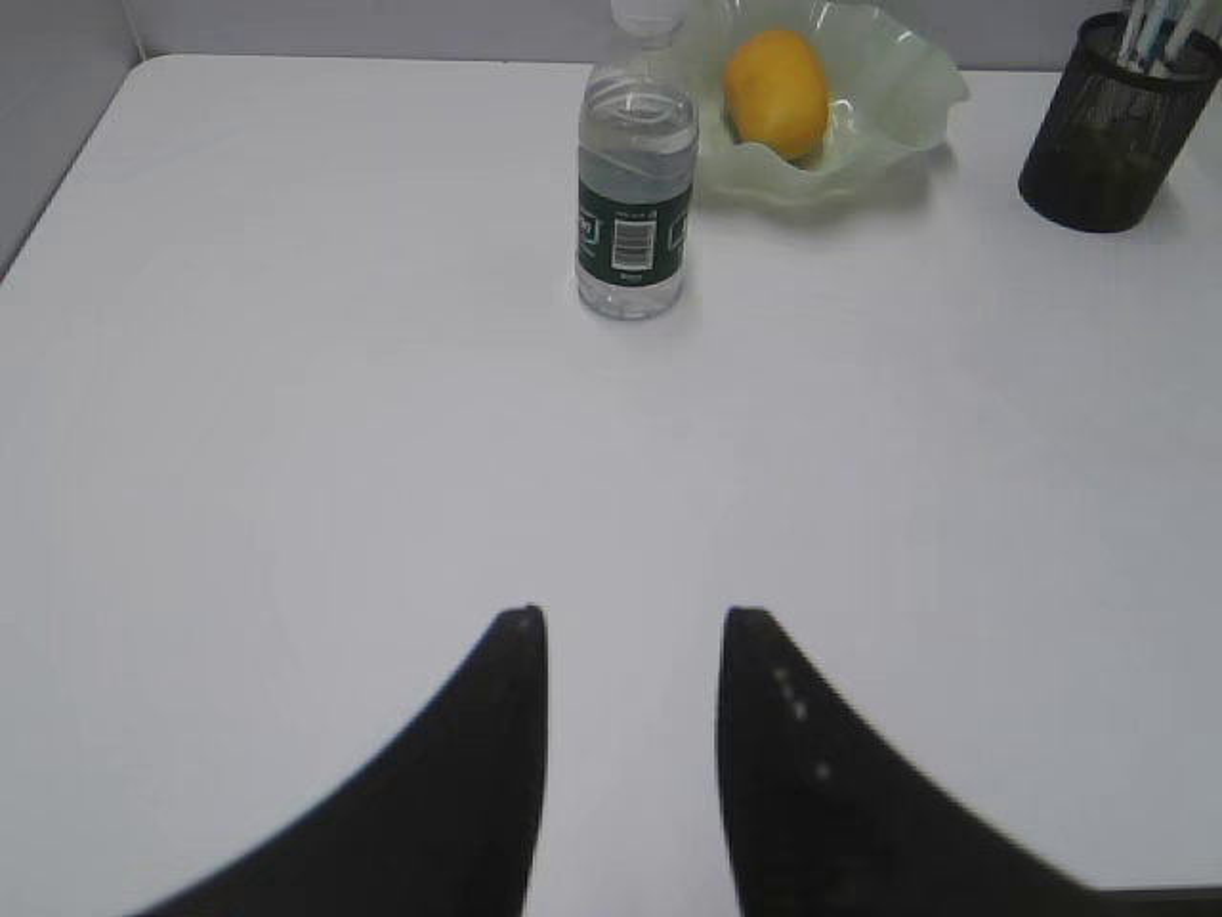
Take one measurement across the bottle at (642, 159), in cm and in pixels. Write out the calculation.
True size ≈ 5.5 cm
Edge pixels: (578, 158), (693, 160)
Size in pixels = √((693 − 578)² + (160 − 158)²) = 115 px
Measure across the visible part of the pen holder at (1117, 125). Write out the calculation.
True size ≈ 7.5 cm
Edge pixels: (1054, 98), (1179, 149)
Size in pixels = √((1179 − 1054)² + (149 − 98)²) = 135 px
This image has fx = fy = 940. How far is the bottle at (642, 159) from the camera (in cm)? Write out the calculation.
Depth = focal length × true size ÷ size in pixels = 940 × 5.5 ÷ 115 = 45.0 cm
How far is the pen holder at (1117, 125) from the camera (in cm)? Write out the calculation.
Depth = focal length × true size ÷ size in pixels = 940 × 7.5 ÷ 135 = 52.2 cm
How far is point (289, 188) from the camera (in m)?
0.573
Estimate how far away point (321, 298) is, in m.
0.507
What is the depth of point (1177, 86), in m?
0.511
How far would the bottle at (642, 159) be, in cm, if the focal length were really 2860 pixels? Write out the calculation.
Depth = focal length × true size ÷ size in pixels = 2860 × 5.5 ÷ 115 = 136.8 cm
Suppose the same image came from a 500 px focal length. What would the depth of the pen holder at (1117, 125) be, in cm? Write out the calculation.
Depth = focal length × true size ÷ size in pixels = 500 × 7.5 ÷ 135 = 27.8 cm
